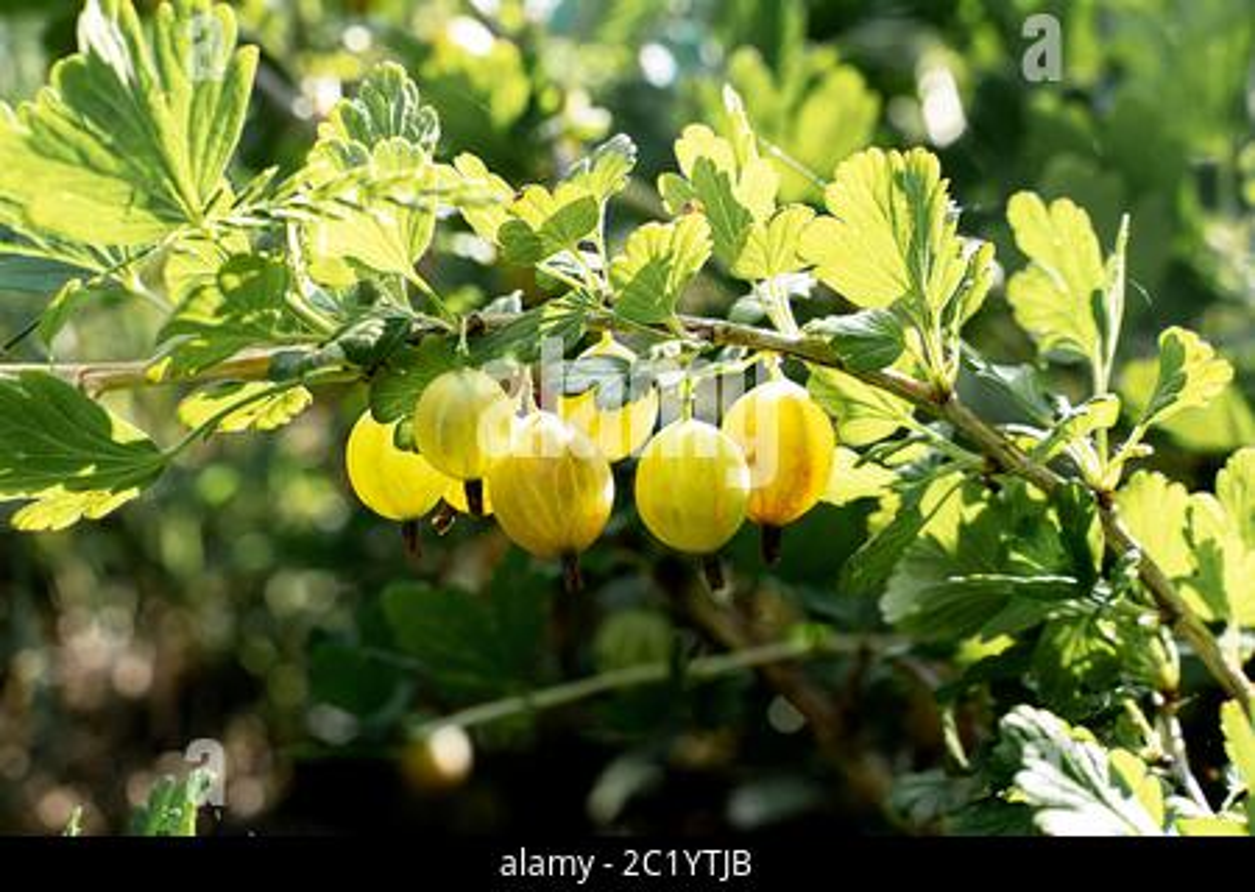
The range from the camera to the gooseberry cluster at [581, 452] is 37 cm.
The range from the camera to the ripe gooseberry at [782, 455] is 37 cm.
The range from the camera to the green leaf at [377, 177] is 35 cm.
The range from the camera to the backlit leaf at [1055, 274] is 41 cm.
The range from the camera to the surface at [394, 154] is 35 cm.
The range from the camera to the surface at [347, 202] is 35 cm.
